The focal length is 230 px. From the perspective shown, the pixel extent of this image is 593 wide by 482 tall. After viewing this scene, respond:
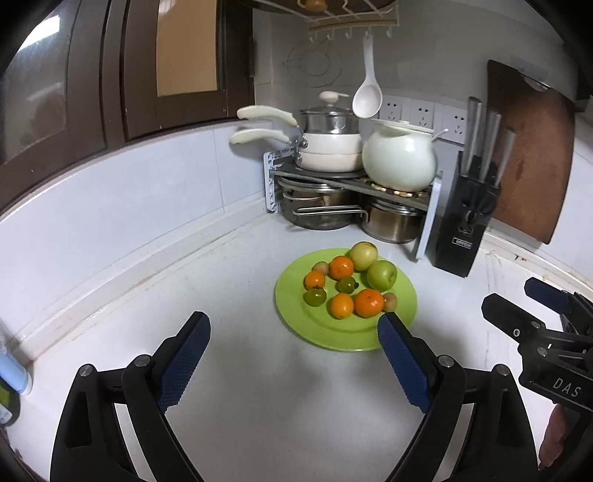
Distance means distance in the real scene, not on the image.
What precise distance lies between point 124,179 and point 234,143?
0.794ft

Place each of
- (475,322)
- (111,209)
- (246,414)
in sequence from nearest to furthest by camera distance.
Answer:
1. (246,414)
2. (475,322)
3. (111,209)

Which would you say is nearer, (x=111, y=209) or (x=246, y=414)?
(x=246, y=414)

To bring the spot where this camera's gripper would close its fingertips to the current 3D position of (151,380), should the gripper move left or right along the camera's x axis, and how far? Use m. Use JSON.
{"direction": "left", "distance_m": 0.050}

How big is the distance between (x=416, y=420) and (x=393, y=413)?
0.104 ft

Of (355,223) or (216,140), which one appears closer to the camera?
(216,140)

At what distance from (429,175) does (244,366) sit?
430 millimetres

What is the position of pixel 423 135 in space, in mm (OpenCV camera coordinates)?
(227, -205, 316)

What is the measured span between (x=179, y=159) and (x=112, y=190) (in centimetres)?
14.6

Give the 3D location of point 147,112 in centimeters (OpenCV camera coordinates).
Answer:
(-29.9, -28.5, 32.8)

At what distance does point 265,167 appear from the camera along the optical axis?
52.9 centimetres

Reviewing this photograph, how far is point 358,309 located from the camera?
0.30m

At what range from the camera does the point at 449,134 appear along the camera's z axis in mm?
400

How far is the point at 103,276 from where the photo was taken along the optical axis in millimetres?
316

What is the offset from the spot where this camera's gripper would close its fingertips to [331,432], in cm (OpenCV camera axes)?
(3.9, 15.5, 5.2)

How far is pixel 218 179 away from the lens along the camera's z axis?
0.47 meters

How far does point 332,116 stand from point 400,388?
500 millimetres

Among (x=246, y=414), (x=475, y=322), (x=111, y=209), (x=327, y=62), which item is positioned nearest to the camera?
(x=246, y=414)

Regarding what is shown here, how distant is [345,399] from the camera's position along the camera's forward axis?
8.43 inches

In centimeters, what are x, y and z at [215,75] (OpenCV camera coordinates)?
(-19.5, -43.6, 41.3)

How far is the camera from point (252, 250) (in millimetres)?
471

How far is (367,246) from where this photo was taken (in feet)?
1.20

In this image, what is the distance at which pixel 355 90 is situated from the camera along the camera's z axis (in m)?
0.45

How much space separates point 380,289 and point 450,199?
227 millimetres

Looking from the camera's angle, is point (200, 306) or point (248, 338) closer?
point (248, 338)

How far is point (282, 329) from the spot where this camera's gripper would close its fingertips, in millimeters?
191

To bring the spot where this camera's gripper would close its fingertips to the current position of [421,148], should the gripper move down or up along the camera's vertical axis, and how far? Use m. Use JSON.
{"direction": "up", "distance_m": 0.216}
